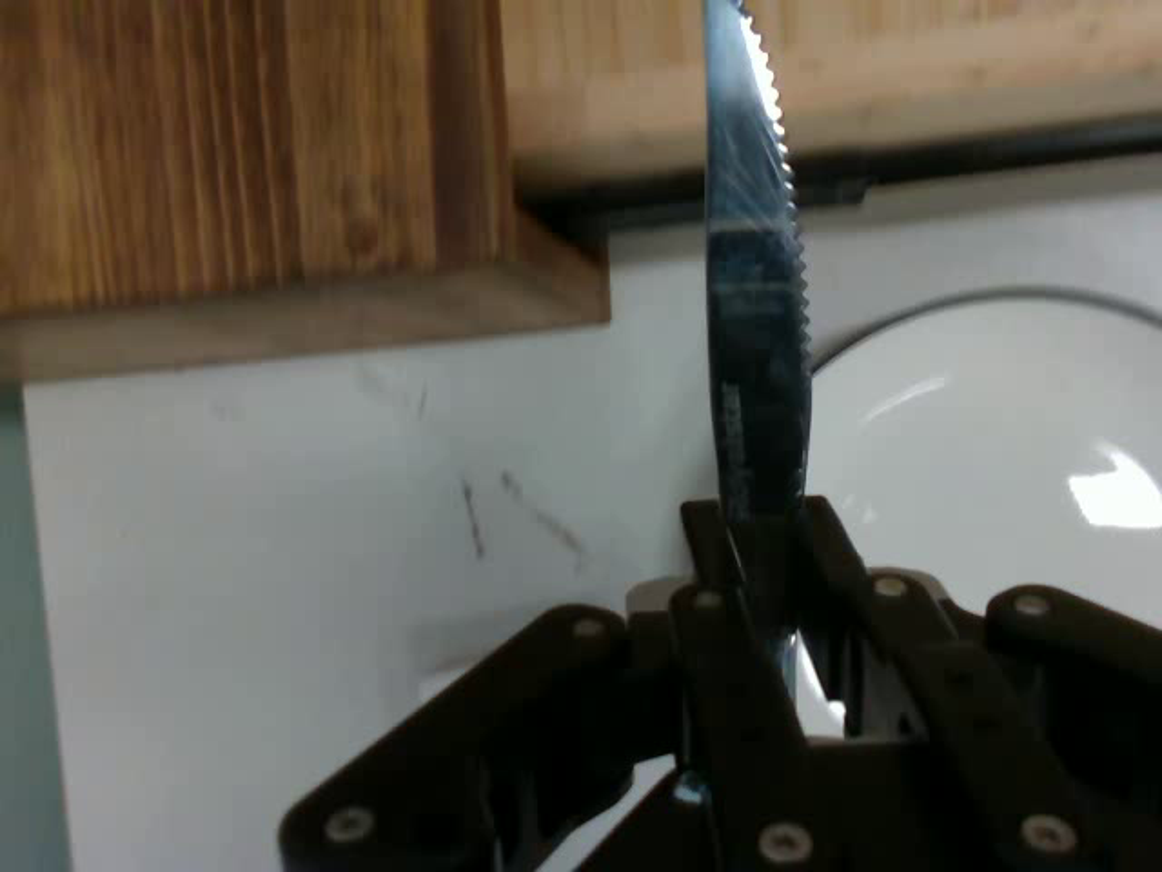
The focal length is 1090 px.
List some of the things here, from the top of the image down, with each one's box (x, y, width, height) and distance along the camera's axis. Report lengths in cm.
brown wooden box: [0, 0, 608, 380], 26.6 cm
white plate: [808, 298, 354, 329], 34.5 cm

